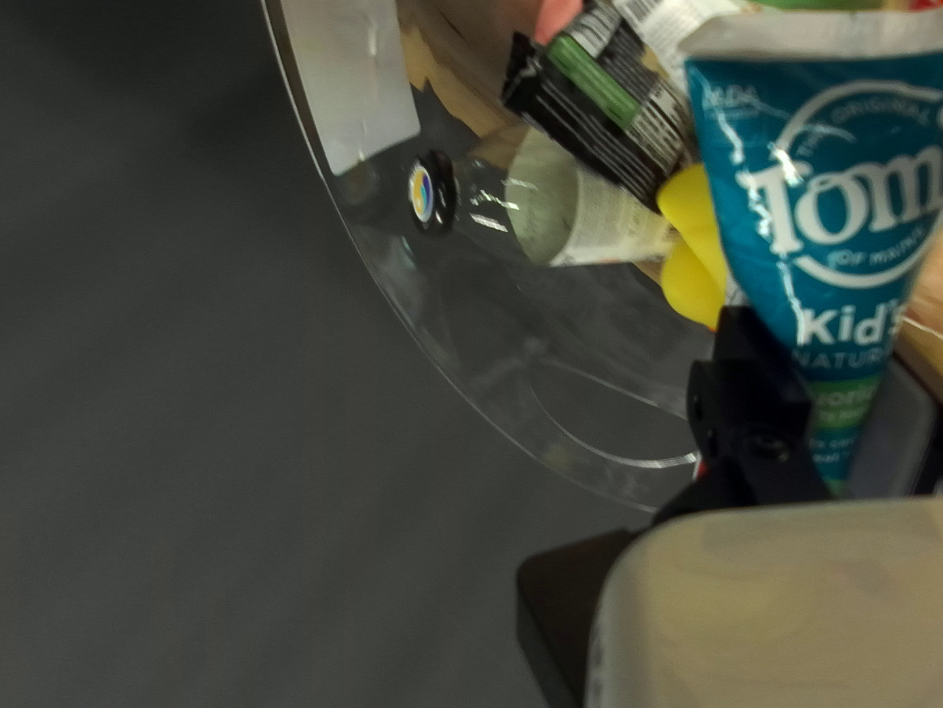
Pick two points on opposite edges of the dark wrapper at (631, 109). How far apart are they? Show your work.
True span ≈ 8.9 cm
Edges: (545, 47), (688, 151)
Span in the image = √((688 - 545)² + (151 - 47)²) = 177 px
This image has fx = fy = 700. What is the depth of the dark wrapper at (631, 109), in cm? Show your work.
Depth = focal length × true span / span in the image = 700 × 8.9 / 177 = 35.2 cm
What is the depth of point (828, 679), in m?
0.061
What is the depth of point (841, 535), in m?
0.075
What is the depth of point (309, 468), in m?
0.447
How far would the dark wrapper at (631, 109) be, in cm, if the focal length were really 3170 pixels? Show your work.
Depth = focal length × true span / span in the image = 3170 × 8.9 / 177 = 159.4 cm
